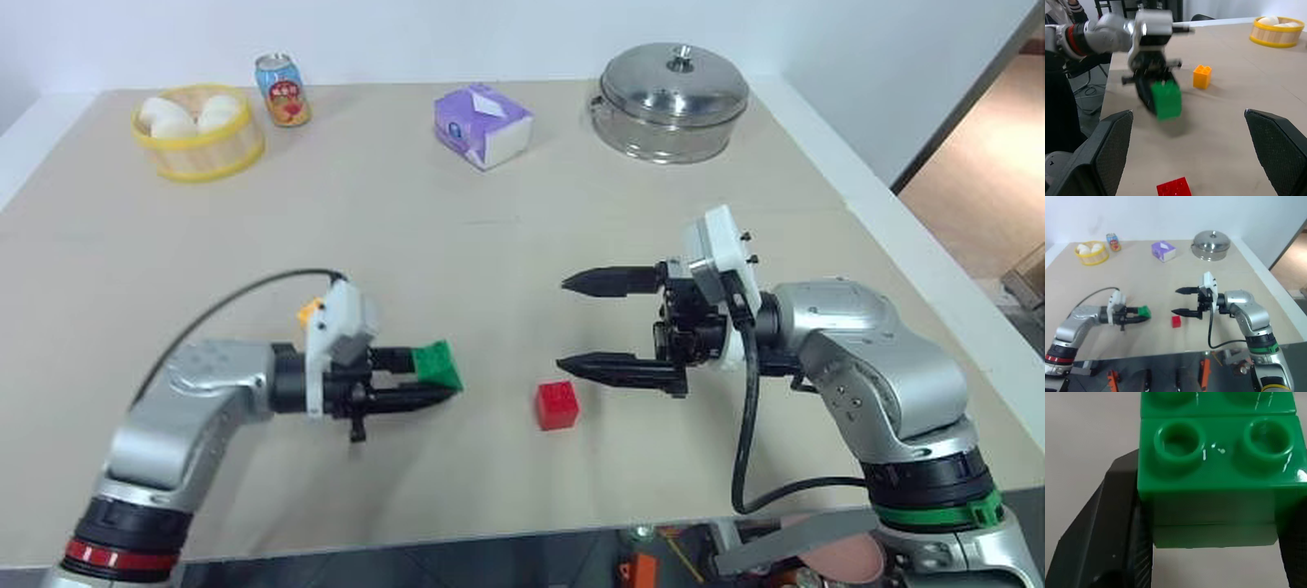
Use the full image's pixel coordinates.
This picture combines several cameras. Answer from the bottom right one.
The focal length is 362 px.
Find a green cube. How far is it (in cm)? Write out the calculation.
Position in the image: (1218, 447)
Opposite edges: (1138, 453), (1306, 447)
Apparent size = √((1306 − 1138)² + (453 − 447)²) = 168 px
True size ≈ 3.4 cm
Depth = focal length × true size ÷ apparent size = 362 × 3.4 ÷ 168 = 7.3 cm
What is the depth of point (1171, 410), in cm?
7.8
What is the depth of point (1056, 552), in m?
0.064
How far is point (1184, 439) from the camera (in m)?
0.074
